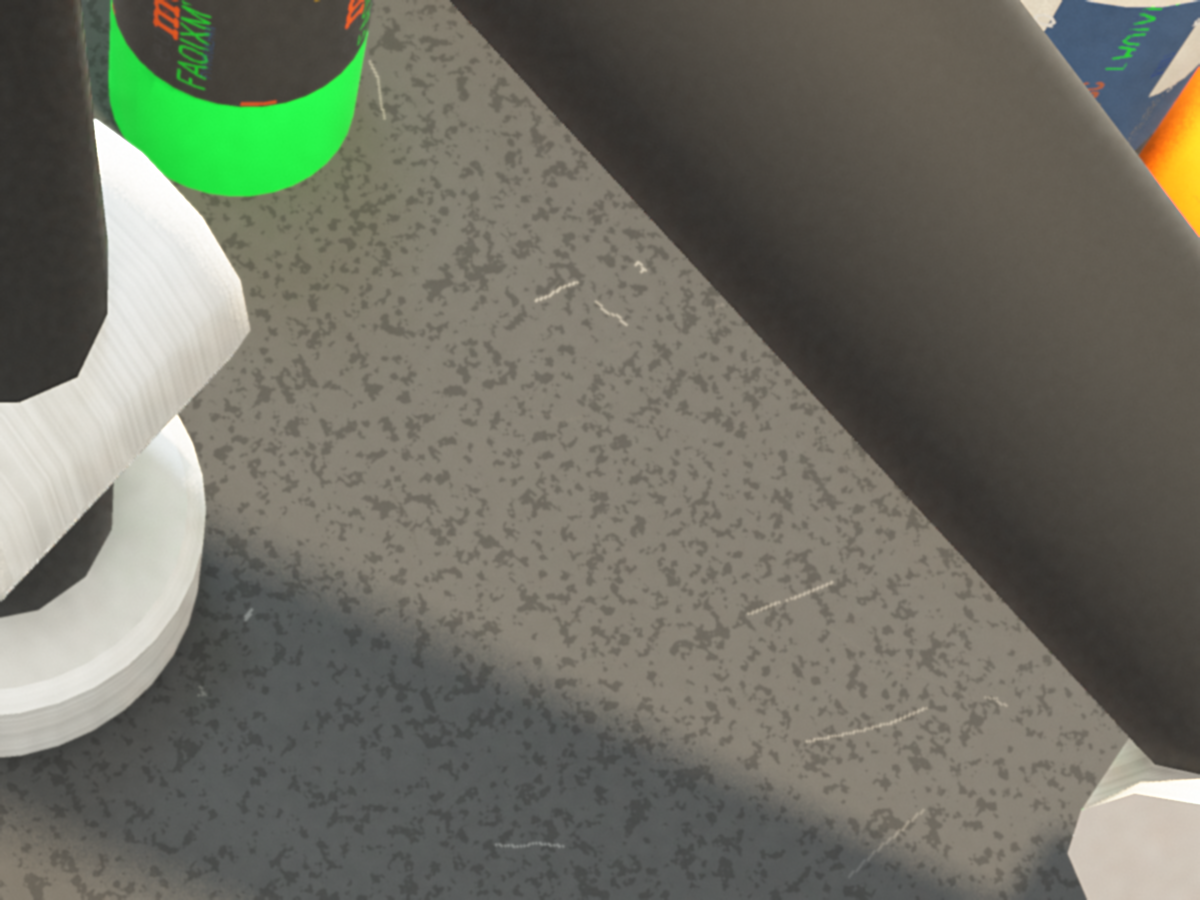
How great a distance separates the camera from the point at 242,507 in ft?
1.999

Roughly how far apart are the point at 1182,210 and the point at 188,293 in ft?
0.855

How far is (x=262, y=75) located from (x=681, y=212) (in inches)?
11.27

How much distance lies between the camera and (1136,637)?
372mm

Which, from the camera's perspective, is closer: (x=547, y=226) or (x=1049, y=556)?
(x=1049, y=556)

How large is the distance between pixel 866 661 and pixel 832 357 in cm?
28.8

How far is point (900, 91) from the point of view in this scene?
316 millimetres

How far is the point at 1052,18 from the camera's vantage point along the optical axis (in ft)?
1.722

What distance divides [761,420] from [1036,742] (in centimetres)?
10.0

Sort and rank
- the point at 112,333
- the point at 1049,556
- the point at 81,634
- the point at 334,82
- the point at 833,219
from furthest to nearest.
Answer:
the point at 334,82
the point at 81,634
the point at 112,333
the point at 1049,556
the point at 833,219

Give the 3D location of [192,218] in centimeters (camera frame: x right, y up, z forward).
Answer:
(-7.5, 4.3, 49.1)

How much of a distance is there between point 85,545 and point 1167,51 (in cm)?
24.1

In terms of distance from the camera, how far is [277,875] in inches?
22.61

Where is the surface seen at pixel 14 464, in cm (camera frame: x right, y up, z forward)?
(-10.3, -0.3, 47.1)

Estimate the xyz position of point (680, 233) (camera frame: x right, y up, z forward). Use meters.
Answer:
(0.010, 0.027, 0.335)

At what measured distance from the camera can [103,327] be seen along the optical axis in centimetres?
48.0

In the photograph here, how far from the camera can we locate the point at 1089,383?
0.342 meters

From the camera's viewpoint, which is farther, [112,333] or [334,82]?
[334,82]

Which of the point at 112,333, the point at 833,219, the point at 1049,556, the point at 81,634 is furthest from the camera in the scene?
the point at 81,634

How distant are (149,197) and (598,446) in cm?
17.3

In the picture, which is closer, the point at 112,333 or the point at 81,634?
the point at 112,333

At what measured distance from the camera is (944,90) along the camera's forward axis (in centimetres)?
31.9

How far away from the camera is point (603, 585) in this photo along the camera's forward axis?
2.025 feet
